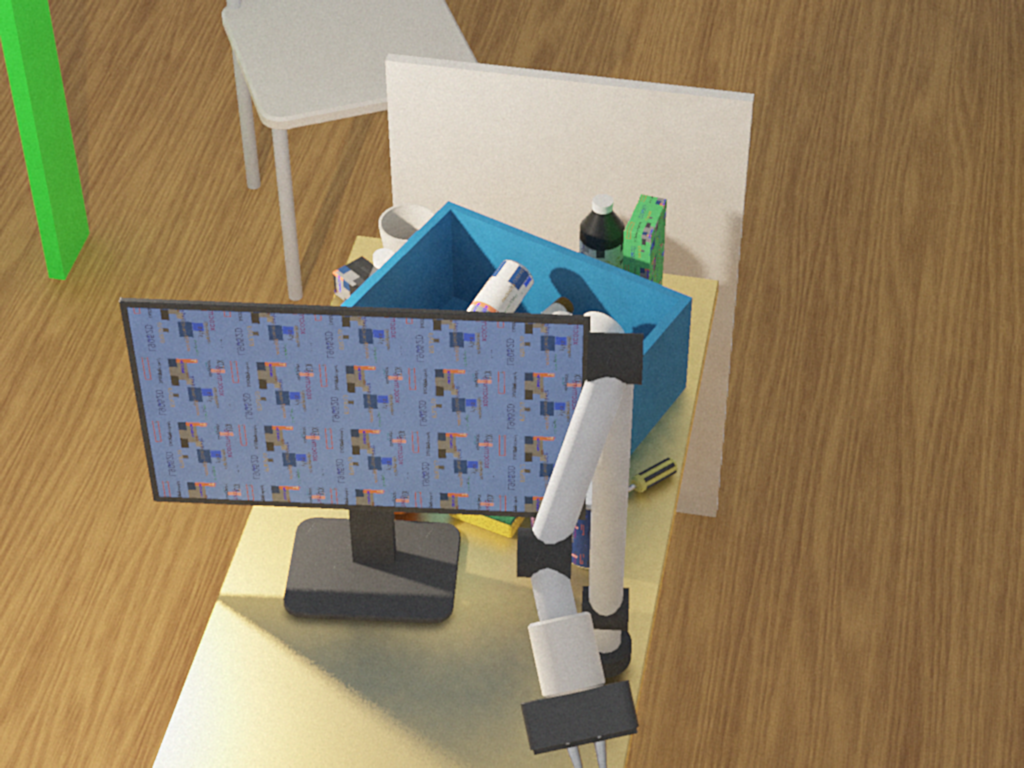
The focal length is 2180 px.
Looking at this photo, what's the depth of the monitor at (356, 431)? A rough figure will do.
267 centimetres
Going by depth from the camera, is the screwdriver at (653, 475) the nearer one relative to pixel (589, 642)?
no
Please report the distance between the lens and pixel (421, 541). A rough figure will do.
287 centimetres
What's the distance from my viewpoint to pixel (389, 576)? A rough figure will do.
283 centimetres
Would pixel (823, 652) be farther from the viewpoint than pixel (443, 589)?
yes
How far back from the lens is pixel (348, 574)? A rough figure will do.
283 centimetres
